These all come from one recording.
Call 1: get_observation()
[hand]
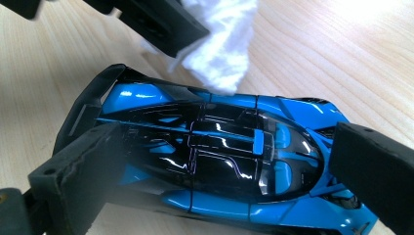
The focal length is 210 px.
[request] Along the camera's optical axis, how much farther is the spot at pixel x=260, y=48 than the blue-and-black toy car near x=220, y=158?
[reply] roughly 7.6 centimeters
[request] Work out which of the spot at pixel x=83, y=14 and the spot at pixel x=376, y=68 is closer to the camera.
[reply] the spot at pixel x=376, y=68
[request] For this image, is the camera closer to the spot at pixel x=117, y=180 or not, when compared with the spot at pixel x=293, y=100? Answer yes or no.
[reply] yes
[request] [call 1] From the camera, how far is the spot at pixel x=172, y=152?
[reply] roughly 9.2 centimeters
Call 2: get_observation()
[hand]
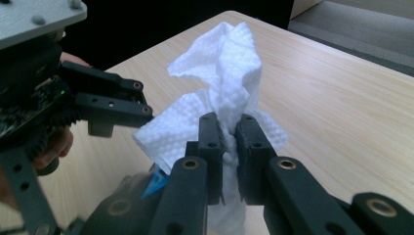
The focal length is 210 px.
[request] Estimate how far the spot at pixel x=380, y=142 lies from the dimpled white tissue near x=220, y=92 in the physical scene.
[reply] roughly 27.8 centimeters
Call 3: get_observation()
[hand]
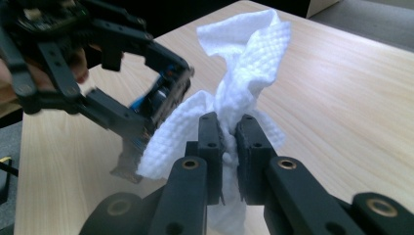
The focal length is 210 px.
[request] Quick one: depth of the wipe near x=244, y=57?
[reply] roughly 10.1 centimeters
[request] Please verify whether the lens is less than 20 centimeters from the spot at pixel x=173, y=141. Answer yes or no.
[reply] yes
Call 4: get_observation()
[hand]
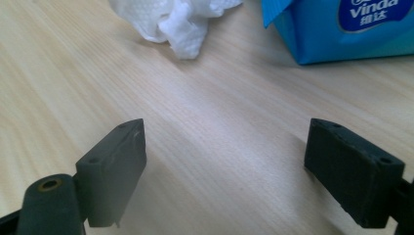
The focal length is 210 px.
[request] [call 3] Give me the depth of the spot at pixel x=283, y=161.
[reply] roughly 6.9 centimeters
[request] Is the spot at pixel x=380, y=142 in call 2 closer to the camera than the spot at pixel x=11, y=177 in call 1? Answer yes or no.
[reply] no
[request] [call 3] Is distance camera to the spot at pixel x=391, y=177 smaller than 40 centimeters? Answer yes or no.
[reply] yes
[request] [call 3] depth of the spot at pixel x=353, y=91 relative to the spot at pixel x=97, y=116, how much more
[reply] roughly 16.7 centimeters
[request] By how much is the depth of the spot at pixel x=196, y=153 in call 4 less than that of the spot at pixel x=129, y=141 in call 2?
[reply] 22.5 centimeters
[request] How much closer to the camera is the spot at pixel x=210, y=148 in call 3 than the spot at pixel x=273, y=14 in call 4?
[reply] 3.2 centimeters
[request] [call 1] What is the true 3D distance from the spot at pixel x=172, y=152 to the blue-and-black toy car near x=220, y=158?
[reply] roughly 2.1 centimeters
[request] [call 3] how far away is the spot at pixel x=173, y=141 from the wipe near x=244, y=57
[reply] roughly 5.6 centimeters
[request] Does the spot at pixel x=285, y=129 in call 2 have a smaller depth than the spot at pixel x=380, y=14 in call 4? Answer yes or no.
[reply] no
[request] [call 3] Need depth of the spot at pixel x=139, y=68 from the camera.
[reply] roughly 45.1 centimeters
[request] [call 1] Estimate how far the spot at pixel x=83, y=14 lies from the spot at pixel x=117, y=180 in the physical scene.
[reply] roughly 18.4 centimeters
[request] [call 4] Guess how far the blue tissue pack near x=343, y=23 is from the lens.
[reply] roughly 10.5 centimeters
